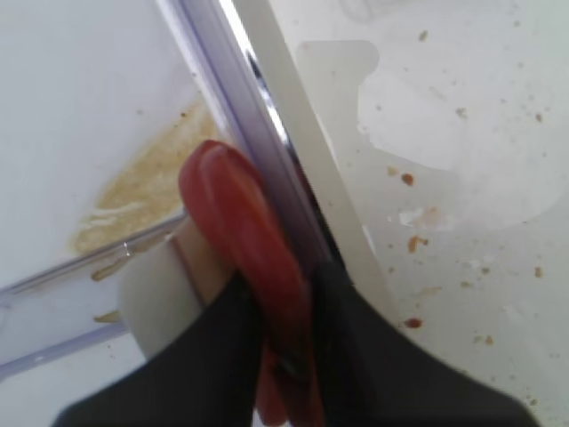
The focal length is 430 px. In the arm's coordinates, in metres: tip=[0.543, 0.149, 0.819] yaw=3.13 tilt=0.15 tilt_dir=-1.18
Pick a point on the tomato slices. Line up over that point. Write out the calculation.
Tomato slices: at (244, 259)
Going straight down, the gripper lands at: (289, 293)
Error right in the picture ≈ -0.010 m
Error up in the picture ≈ 0.015 m
Picture right, in the arm's axes = (cos(yaw), sin(yaw)) = (cos(3.13), sin(3.13)) = (-1.000, 0.012)
Picture up, in the arm's axes = (-sin(yaw), cos(yaw)) = (-0.012, -1.000)
Move = error right × picture right + error up × picture up = -0.010 × (-1.000, 0.012) + 0.015 × (-0.012, -1.000) = (0.010, -0.015) m
New position = tip + move = (0.543, 0.149) + (0.010, -0.015) = (0.553, 0.134) m
Distance to move = √(0.010² + (-0.015)²) = 0.018 m
Already lined up (within 0.02 m)? 0.018 < 0.02, so yes
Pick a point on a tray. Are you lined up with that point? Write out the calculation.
Tray: at (293, 169)
Going straight down, the gripper lands at: (289, 293)
Error right in the picture ≈ 0.001 m
Error up in the picture ≈ 0.028 m
Picture right, in the arm's axes = (cos(yaw), sin(yaw)) = (cos(3.13), sin(3.13)) = (-1.000, 0.012)
Picture up, in the arm's axes = (-sin(yaw), cos(yaw)) = (-0.012, -1.000)
Move = error right × picture right + error up × picture up = 0.001 × (-1.000, 0.012) + 0.028 × (-0.012, -1.000) = (-0.001, -0.028) m
New position = tip + move = (0.543, 0.149) + (-0.001, -0.028) = (0.542, 0.121) m
Distance to move = √((-0.001)² + (-0.028)²) = 0.028 m
Lined up (within 0.02 m)? 0.028 ≥ 0.02, so no
